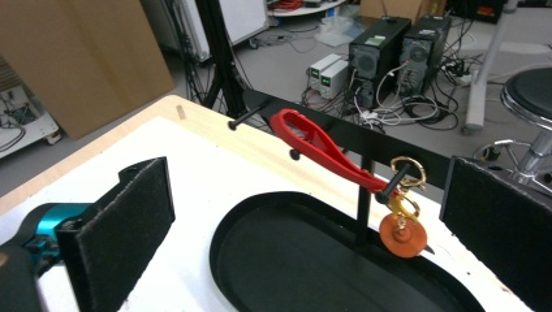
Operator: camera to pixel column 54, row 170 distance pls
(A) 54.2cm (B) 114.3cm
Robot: (A)
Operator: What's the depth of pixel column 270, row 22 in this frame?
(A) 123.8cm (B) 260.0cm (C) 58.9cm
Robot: (B)
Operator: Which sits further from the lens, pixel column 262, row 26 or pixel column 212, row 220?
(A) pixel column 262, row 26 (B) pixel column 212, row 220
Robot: (A)
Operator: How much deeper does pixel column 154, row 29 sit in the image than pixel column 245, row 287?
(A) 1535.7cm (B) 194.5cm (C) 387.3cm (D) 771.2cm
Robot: (B)
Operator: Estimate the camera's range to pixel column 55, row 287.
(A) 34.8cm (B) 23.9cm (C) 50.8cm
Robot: (A)
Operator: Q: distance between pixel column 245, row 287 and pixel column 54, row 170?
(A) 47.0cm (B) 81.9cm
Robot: (A)
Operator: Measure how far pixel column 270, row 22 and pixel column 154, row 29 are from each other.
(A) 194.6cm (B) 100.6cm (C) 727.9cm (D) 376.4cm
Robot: (B)
